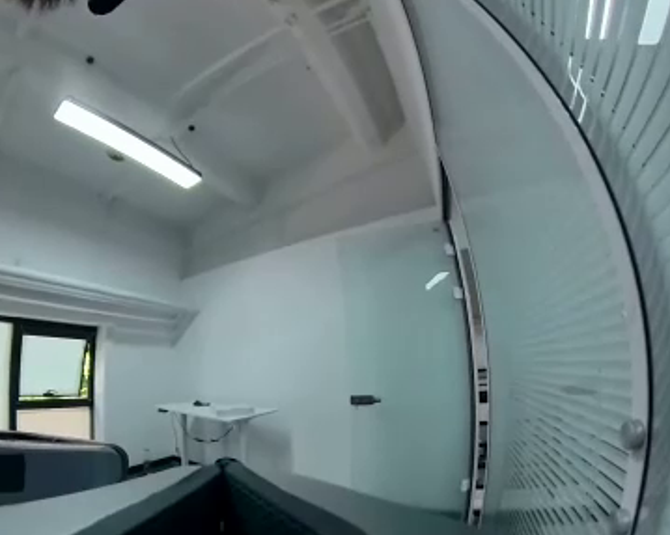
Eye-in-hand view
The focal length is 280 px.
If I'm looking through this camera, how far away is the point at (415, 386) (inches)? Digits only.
80.8
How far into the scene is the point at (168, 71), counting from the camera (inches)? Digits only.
69.0
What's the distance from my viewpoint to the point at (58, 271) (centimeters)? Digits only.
187.5
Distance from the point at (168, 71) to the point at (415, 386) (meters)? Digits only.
2.968
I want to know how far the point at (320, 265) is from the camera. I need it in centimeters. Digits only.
267.1
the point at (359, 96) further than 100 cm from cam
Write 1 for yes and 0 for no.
1
